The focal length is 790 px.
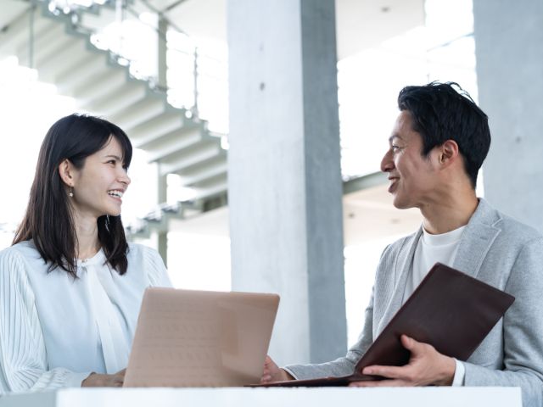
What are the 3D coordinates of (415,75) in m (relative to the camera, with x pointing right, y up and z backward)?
(1.87, 1.66, -10.19)

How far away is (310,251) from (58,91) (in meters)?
6.81

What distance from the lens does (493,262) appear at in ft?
6.68

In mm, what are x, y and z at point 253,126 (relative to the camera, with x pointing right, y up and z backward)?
(-103, 433, -4434)

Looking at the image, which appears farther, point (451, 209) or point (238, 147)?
point (238, 147)

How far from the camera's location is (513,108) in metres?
4.21

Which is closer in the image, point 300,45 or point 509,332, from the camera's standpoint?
point 509,332

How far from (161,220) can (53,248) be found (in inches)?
346

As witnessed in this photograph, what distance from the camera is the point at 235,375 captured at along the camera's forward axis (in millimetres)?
1545

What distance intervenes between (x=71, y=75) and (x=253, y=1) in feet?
18.5

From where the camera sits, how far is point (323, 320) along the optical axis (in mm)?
4061

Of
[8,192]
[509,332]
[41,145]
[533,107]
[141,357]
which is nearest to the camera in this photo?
[141,357]

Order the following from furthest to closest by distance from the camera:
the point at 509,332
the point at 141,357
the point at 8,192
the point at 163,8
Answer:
the point at 163,8 → the point at 8,192 → the point at 509,332 → the point at 141,357

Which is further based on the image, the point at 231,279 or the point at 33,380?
the point at 231,279

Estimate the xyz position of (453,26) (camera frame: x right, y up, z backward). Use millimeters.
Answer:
(2431, 2363, -10482)

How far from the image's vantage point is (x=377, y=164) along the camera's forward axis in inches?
410

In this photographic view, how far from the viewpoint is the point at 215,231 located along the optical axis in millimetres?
13375

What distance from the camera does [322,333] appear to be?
406 centimetres

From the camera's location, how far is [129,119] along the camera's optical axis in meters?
10.1

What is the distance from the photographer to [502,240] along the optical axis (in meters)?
2.06

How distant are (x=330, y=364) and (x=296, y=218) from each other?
188 centimetres

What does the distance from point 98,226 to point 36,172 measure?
260mm

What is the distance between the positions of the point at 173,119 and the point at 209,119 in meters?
0.75
